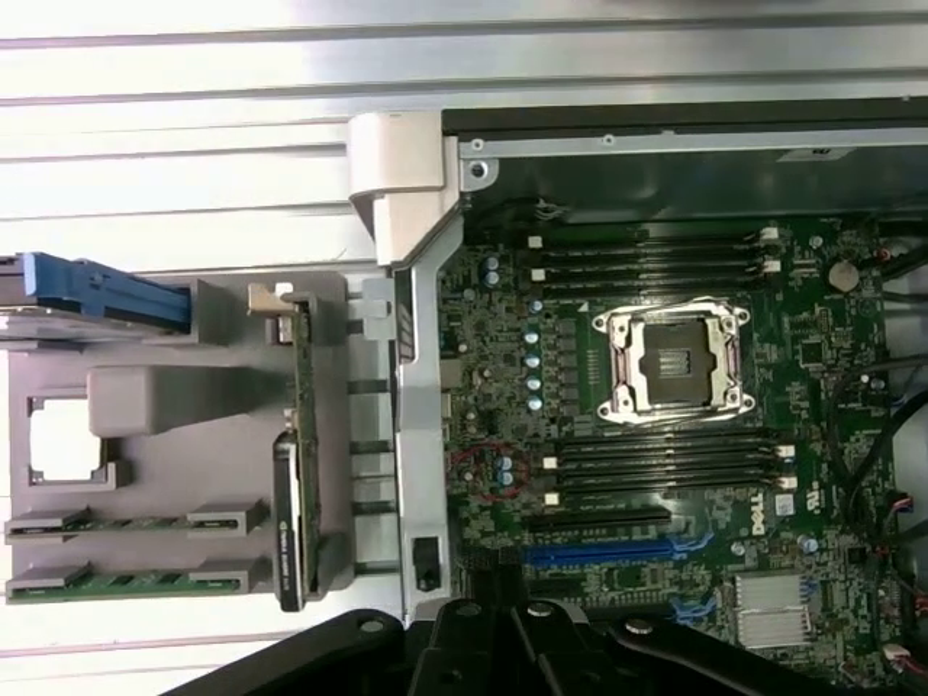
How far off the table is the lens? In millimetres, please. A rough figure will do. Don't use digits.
Three hundred seventy-seven millimetres
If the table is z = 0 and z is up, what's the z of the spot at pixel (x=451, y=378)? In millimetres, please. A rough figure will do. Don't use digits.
Forty-seven millimetres
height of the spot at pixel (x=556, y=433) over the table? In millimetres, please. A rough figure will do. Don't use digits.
Seventeen millimetres
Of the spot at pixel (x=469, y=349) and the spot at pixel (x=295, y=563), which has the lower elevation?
The spot at pixel (x=469, y=349)
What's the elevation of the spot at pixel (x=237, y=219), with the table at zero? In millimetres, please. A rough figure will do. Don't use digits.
Zero millimetres
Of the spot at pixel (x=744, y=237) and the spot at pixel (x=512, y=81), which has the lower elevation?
The spot at pixel (x=512, y=81)
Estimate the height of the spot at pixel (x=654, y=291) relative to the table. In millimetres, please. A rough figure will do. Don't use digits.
Nineteen millimetres
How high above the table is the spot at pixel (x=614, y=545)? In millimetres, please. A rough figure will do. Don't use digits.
Seventeen millimetres
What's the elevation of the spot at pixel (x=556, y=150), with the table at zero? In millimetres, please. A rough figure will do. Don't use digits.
One hundred sixty-seven millimetres
